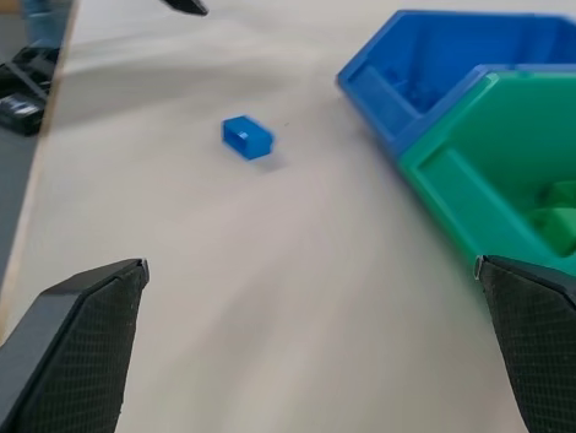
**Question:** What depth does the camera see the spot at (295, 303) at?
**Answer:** about 8.6 inches

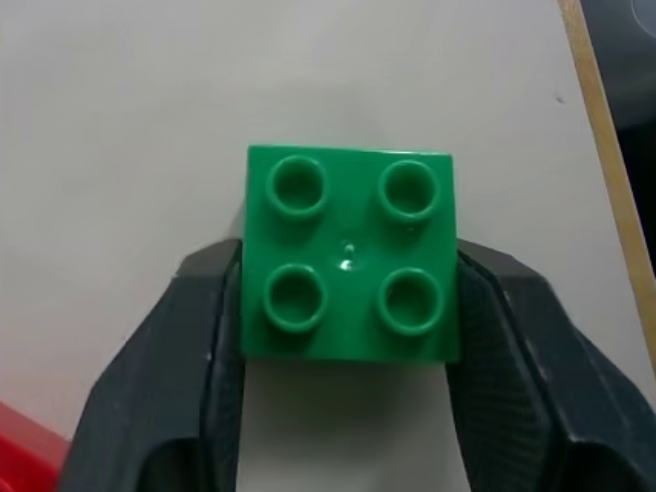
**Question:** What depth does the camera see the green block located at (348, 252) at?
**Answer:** about 3.6 inches

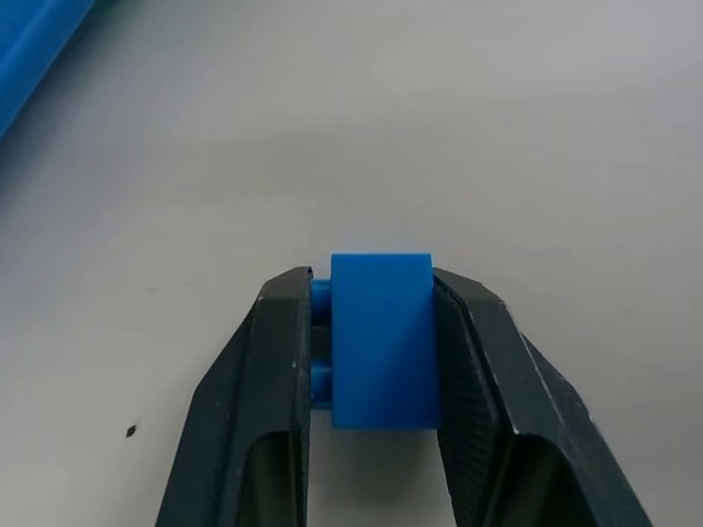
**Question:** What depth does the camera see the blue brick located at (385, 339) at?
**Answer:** about 3.3 inches

